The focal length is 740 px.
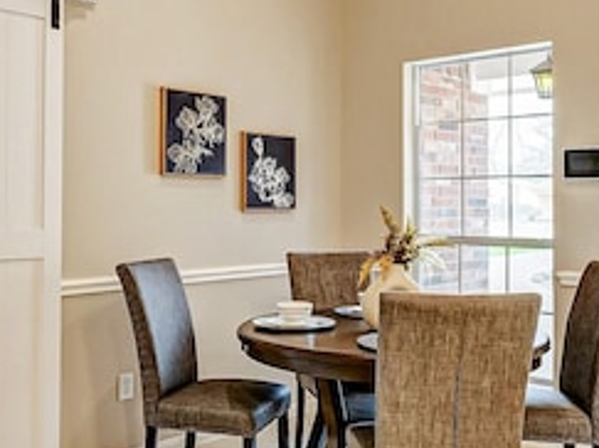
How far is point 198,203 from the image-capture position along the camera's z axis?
381cm

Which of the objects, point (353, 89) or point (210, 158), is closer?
point (210, 158)

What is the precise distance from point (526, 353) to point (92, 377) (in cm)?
201

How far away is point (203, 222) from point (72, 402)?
3.63ft

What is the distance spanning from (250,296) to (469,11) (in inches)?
79.0

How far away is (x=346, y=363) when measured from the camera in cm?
249

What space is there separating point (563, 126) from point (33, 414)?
2.90 meters

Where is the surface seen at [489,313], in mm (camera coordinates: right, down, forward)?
(525, 249, 2146)

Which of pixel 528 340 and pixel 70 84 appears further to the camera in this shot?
pixel 70 84

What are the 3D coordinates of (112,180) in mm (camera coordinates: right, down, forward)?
(-884, -205, 3403)

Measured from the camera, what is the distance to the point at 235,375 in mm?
4067

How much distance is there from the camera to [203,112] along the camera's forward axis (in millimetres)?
3779

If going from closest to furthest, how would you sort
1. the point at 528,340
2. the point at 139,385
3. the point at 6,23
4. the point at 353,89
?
the point at 528,340 < the point at 6,23 < the point at 139,385 < the point at 353,89

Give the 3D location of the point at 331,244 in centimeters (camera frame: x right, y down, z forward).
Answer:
(18, 12, 469)

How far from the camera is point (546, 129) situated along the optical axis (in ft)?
13.4

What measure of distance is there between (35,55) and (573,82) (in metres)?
2.61

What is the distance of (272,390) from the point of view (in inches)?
124

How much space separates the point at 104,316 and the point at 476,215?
2193 mm

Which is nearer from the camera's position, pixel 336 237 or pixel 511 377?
pixel 511 377

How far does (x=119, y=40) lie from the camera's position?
134 inches

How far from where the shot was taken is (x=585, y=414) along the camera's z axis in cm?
291

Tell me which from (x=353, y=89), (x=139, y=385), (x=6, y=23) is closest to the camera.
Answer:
(x=6, y=23)

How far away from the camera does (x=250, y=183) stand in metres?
4.07
